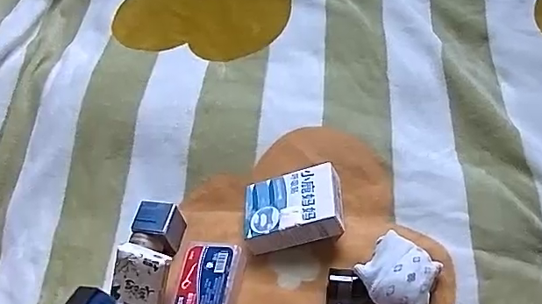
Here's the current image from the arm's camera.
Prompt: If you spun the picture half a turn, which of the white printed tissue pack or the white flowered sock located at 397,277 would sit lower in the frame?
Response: the white printed tissue pack

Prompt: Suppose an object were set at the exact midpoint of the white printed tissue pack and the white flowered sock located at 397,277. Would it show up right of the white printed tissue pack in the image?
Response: yes

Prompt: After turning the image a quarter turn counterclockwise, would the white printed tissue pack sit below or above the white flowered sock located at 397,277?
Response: below

